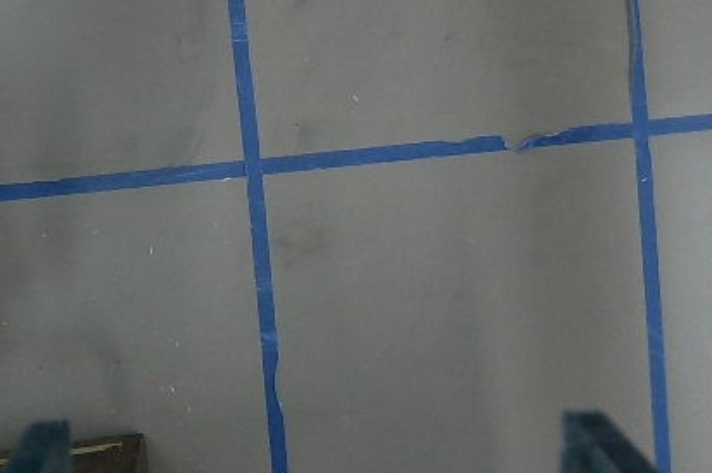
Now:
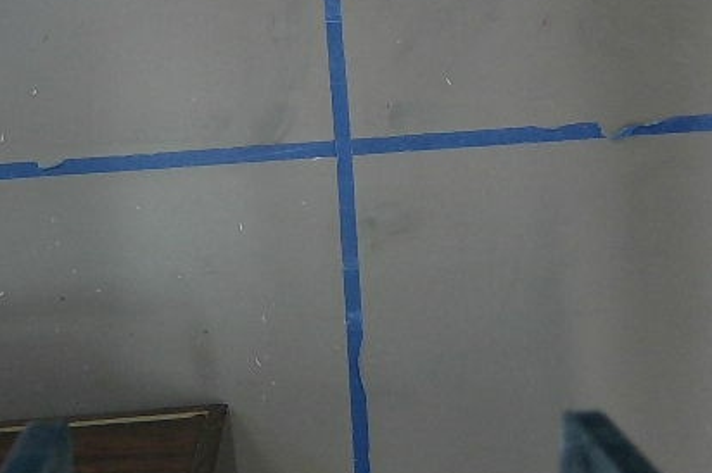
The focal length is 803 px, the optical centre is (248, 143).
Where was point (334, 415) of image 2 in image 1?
[252, 438]
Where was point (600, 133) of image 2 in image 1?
[504, 146]
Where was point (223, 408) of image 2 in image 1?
[138, 438]
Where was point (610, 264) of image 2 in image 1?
[518, 275]
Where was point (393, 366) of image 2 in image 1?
[309, 386]
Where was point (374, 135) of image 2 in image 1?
[283, 154]
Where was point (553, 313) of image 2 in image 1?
[465, 325]
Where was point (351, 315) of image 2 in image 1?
[266, 336]
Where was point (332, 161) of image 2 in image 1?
[242, 181]
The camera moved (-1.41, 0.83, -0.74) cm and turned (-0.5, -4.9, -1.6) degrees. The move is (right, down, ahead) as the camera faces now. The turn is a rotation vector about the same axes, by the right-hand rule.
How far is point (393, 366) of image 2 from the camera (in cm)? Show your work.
Same point in image 1: (309, 386)
Lens distortion: small
Without the rotation = (309, 386) rotated by (0.5, 4.9, 1.6) degrees = (372, 383)
Shift in x = 372 - 393 = -21 px
Pixels from centre = 372 - 248 = 124 px
Depth = (focal length * move right - pixels from centre * move ahead) / shift = (803 * (-1.41) - 124 * (-0.74)) / (-21) = (-1132.23 - (-91.76)) / (-21) = -1040.47 / (-21) = 49.5 cm
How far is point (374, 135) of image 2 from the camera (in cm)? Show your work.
Same point in image 1: (283, 154)
Lens distortion: small
Without the rotation = (283, 154) rotated by (0.5, 4.9, 1.6) degrees = (352, 149)
Shift in x = 352 - 374 = -22 px
Pixels from centre = 352 - 248 = 104 px
Depth = (focal length * move right - pixels from centre * move ahead) / shift = (803 * (-1.41) - 104 * (-0.74)) / (-22) = (-1132.23 - (-76.96)) / (-22) = -1055.27 / (-22) = 48.0 cm
